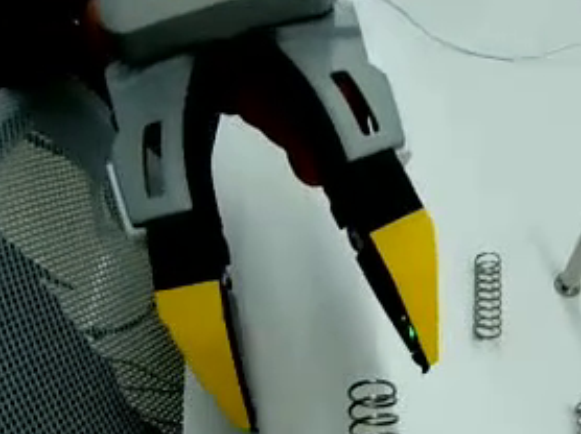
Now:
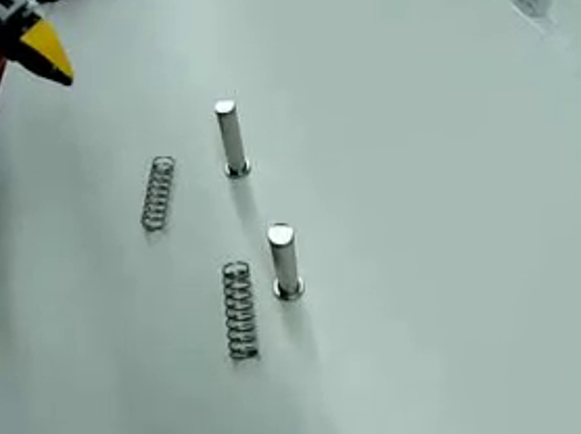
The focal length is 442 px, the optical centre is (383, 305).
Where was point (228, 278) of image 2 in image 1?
[580, 414]
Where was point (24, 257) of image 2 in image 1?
[289, 330]
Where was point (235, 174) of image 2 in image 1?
[565, 290]
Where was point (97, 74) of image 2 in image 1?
hidden
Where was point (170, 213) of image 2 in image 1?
[502, 321]
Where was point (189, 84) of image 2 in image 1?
[486, 171]
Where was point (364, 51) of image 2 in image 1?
out of view
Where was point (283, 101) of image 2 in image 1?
out of view
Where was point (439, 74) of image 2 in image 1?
out of view
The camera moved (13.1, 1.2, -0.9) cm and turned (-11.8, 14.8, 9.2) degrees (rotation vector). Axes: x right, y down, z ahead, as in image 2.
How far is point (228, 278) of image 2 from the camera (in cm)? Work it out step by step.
Match in image 1: (580, 414)
Lens distortion: too large to triangulate
Depth by eye ≈ 23.5 cm
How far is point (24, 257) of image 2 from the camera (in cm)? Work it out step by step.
Match in image 1: (289, 330)
Lens distortion: too large to triangulate
Depth by eye ≈ 22.2 cm
